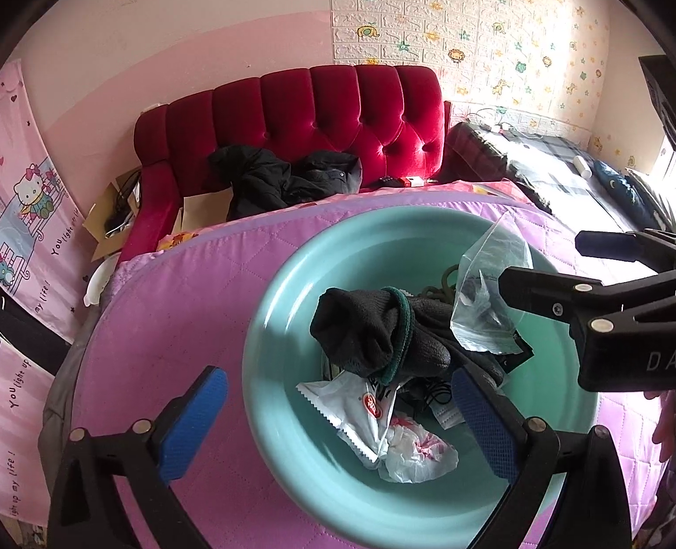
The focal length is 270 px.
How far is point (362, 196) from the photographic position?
1.352 feet

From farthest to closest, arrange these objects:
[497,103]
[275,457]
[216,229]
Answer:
[497,103]
[216,229]
[275,457]

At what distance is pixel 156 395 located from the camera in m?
0.22

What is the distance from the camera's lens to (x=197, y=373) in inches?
9.31

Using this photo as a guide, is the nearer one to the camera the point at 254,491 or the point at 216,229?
the point at 254,491

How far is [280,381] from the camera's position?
0.17 metres

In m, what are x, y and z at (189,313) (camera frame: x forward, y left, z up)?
(0.280, 0.174, -0.044)

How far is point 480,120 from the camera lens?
3.523ft

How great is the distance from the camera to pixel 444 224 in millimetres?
237

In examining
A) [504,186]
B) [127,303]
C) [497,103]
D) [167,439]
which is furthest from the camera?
[497,103]

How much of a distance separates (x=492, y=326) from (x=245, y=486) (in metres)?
0.25

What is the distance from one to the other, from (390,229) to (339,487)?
209 millimetres

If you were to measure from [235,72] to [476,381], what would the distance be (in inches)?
46.09

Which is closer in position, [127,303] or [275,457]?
[275,457]

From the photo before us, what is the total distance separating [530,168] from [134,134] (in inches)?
62.71

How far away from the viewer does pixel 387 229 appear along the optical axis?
24.0 cm

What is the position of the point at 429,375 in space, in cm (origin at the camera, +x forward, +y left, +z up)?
(15.4, -5.7, -6.2)

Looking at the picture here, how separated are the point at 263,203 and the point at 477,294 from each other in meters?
0.71

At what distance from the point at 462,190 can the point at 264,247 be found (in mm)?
361

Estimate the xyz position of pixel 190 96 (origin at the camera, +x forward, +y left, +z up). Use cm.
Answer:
(75.0, 55.6, 68.8)

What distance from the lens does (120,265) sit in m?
0.31

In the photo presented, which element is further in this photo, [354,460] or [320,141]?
[320,141]

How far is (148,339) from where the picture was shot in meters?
0.26
